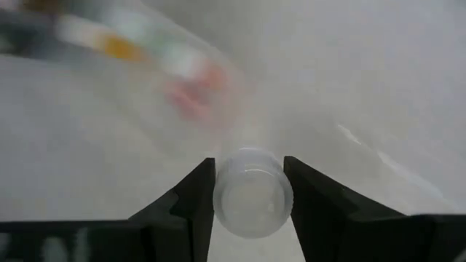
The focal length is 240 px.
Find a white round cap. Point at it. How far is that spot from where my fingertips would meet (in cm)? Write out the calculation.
Where the fingertips would meet: pixel (254, 170), depth: about 10.9 cm
White round cap: pixel (253, 202), depth: about 8.8 cm
Ahead = object depth - fingertip depth = 8.8 - 10.9 = -2.1 cm
Right of the fingertips: about -0.3 cm
Down from the fingertips: about 0.8 cm
Distance = sqrt(ahead^2 + right^2 + down^2) = sqrt((-2.1)^2 + (-0.3)^2 + 0.8^2) = 2.3 cm
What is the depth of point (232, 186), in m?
0.087
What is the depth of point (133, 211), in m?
0.257
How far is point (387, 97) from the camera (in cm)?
18.4
